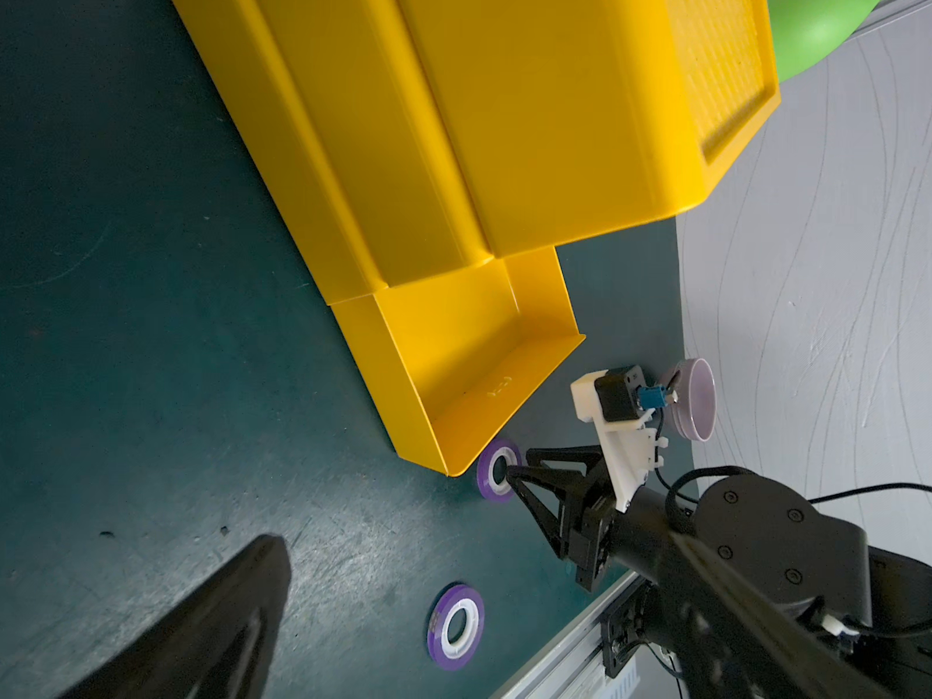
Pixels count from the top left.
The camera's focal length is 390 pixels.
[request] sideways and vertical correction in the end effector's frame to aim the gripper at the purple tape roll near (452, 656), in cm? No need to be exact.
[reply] left: 2cm and down: 25cm
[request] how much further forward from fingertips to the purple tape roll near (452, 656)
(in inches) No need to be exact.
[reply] approx. 4in
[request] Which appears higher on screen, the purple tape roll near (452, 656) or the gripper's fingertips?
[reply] the gripper's fingertips
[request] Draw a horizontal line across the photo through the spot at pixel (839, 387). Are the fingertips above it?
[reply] no
